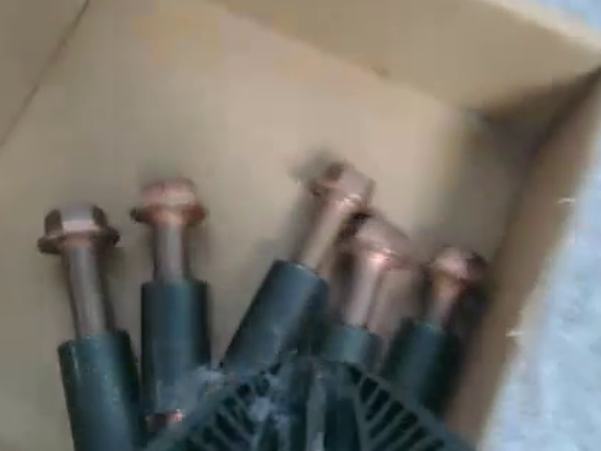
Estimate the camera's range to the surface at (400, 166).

~20.1 cm

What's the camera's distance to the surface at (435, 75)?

~19.5 cm

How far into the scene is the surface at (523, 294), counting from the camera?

~15.0 cm

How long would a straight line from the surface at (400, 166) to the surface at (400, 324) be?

~5.0 cm

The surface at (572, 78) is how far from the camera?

~16.8 cm

